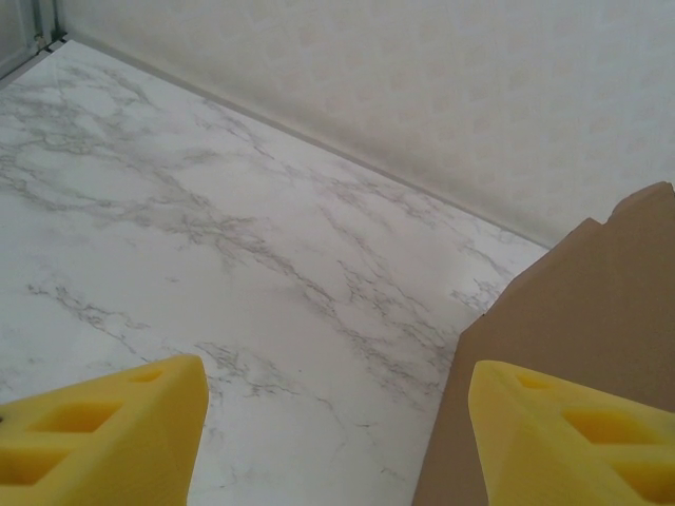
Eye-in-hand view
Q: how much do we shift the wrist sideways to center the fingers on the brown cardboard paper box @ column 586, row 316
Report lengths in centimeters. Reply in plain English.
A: The left/right displacement of the brown cardboard paper box @ column 586, row 316 relative to the tool tip is 16.9 centimeters right.
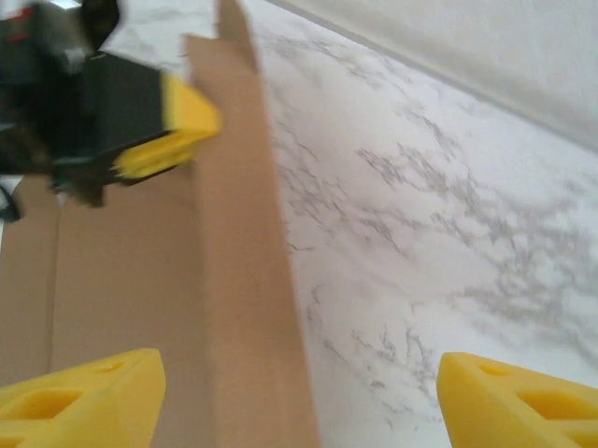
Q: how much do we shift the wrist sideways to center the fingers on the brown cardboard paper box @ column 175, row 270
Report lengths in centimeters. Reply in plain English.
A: The left/right displacement of the brown cardboard paper box @ column 175, row 270 relative to the tool tip is 13.0 centimeters left.
